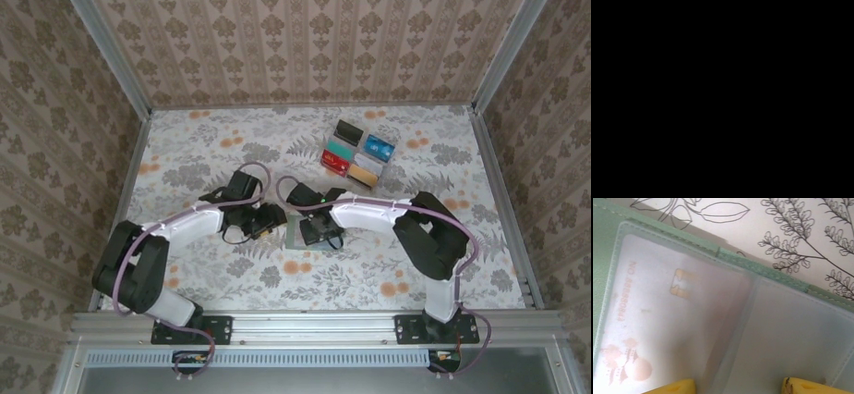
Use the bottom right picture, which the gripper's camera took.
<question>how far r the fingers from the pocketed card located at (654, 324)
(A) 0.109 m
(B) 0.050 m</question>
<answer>(B) 0.050 m</answer>
